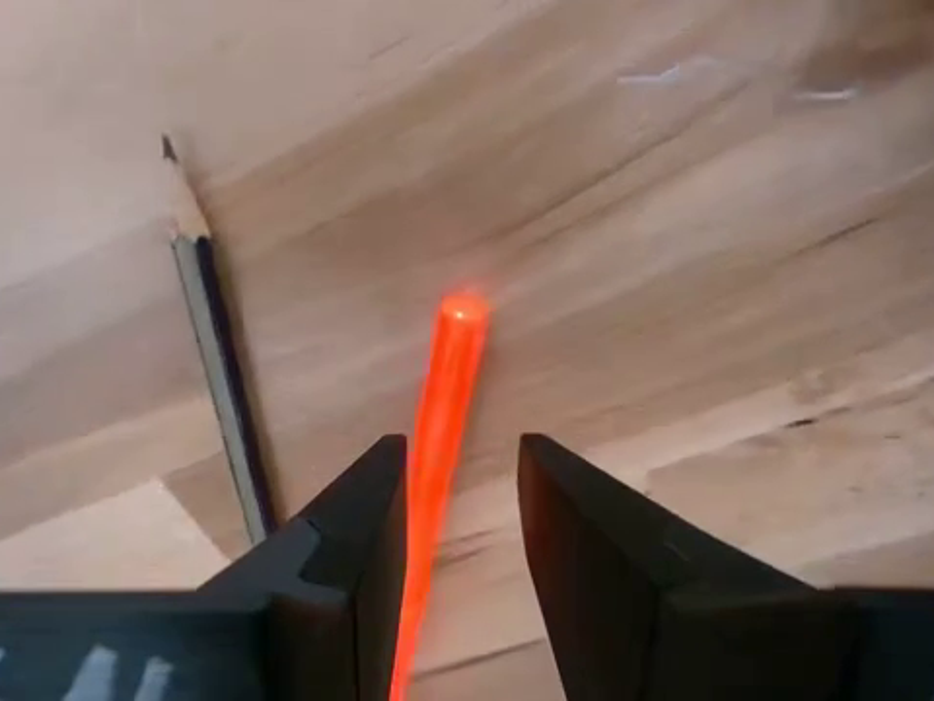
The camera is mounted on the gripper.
From the camera's view, which of the two is not the rightmost: the red-orange pen at (434, 485) or the dark grey pencil-like stick at (222, 370)?
=> The dark grey pencil-like stick
As the camera sees it, on which side, left or right, is the dark grey pencil-like stick at (222, 370) free to be touched without a sideways swipe also catching the red-orange pen at (434, 485)?
=> Left
